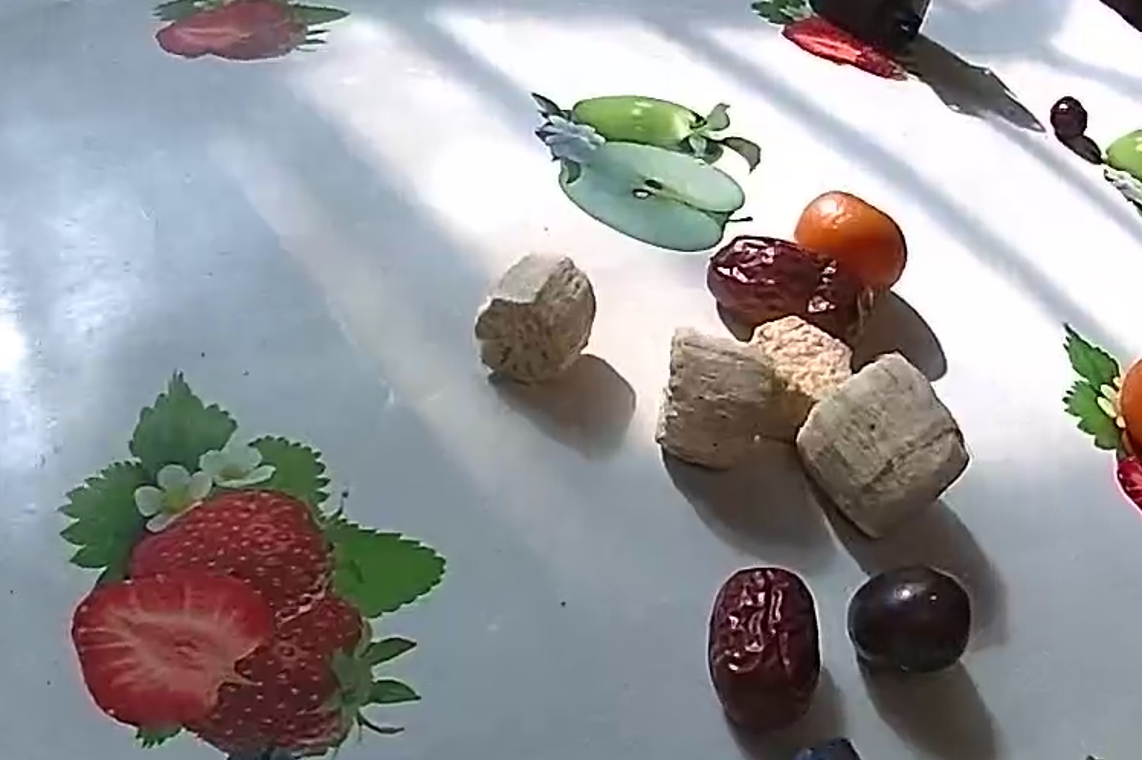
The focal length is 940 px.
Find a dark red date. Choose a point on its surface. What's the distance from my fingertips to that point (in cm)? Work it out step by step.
Where the fingertips would meet: at (542, 751), depth ≈ 13.1 cm
Dark red date: at (764, 624), depth ≈ 16.8 cm
Ahead = object depth - fingertip depth = 16.8 - 13.1 = 3.7 cm
Right of the fingertips ≈ 4.0 cm
Down from the fingertips ≈ -1.3 cm
Straight-line distance = √(ahead² + right² + down²) = √(3.7² + 4.0² + (-1.3)²) = 5.6 cm
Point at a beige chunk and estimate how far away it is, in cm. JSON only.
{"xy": [883, 446], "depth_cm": 19.0}
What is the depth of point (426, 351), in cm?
22.1
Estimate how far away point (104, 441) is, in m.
0.193
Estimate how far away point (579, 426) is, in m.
0.214
